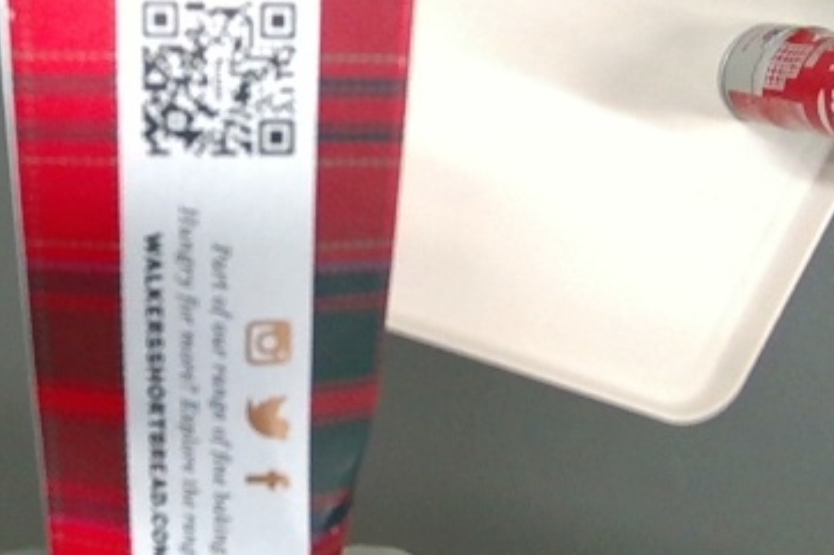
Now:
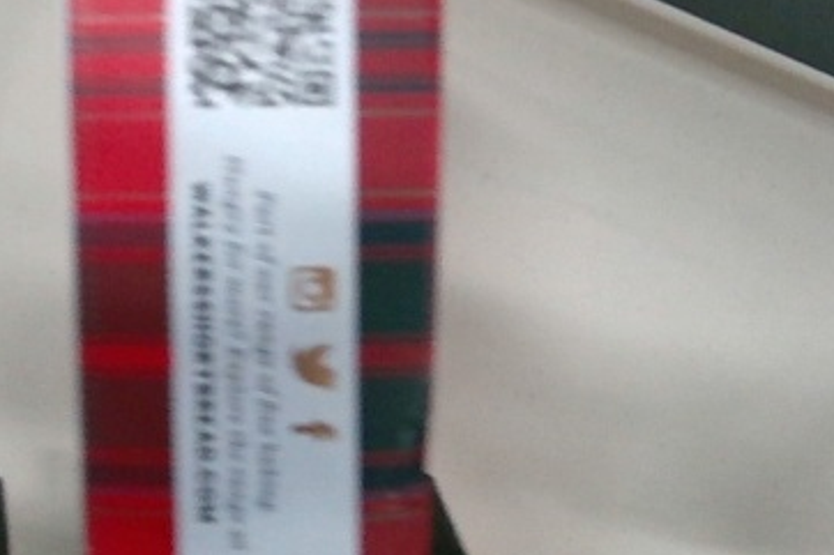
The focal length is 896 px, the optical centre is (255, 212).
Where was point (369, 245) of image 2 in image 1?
moved
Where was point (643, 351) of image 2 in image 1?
out of view
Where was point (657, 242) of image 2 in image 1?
out of view
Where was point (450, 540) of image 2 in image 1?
on the gripper
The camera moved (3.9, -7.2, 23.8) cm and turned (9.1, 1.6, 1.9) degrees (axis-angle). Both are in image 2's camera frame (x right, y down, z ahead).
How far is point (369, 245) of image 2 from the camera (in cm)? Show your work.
Match in image 1: it moved, so can't triangulate
Depth ≈ 9.8 cm
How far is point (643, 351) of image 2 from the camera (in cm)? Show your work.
Match in image 1: out of view, so can't triangulate
Depth ≈ 21.8 cm
